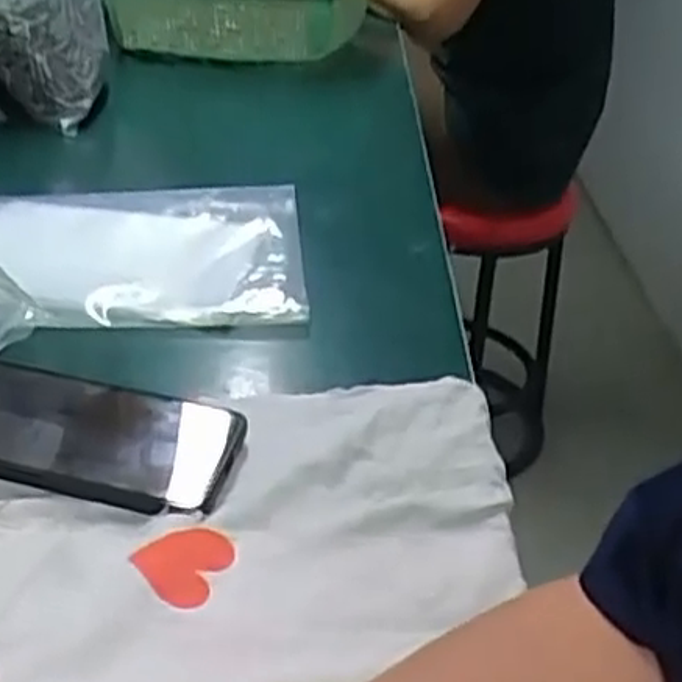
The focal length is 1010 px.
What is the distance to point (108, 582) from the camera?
16.60 inches

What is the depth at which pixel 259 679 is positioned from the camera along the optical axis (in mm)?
380

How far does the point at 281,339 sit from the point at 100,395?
0.129 m

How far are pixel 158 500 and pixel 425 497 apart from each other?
0.414 feet

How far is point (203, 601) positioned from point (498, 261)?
1.236 meters

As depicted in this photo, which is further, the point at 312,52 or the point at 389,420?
the point at 312,52

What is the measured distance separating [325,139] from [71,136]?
0.302 metres

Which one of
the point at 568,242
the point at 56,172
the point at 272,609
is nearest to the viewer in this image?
the point at 272,609

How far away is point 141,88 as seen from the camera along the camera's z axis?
106.6 centimetres

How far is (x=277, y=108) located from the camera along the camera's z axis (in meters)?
1.060

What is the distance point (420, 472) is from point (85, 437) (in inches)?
6.51

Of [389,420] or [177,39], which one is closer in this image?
[389,420]

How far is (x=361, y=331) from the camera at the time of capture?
0.627 meters

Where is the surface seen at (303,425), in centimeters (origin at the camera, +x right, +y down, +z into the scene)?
(-2.0, 4.4, 52.8)

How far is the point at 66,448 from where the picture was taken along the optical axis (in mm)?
473

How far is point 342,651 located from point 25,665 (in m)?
0.124

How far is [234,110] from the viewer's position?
3.478ft

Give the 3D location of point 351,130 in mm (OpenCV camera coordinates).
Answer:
(11, -225, 1092)

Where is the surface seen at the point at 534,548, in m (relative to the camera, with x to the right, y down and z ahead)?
(0.346, 0.373, 1.828)

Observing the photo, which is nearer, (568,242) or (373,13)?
(373,13)

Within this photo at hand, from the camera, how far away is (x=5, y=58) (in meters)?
0.861

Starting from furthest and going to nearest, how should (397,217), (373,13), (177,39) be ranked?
(373,13) → (177,39) → (397,217)

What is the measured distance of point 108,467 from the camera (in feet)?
1.528
